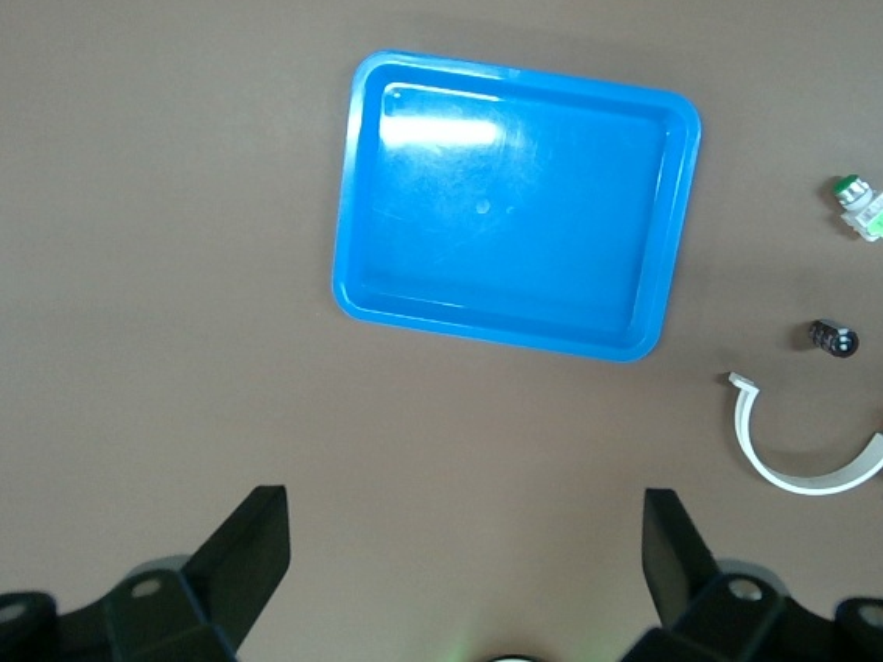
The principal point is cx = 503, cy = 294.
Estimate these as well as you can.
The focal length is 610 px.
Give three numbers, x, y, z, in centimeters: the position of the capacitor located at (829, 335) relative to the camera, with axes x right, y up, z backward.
(31.6, -4.0, -58.3)

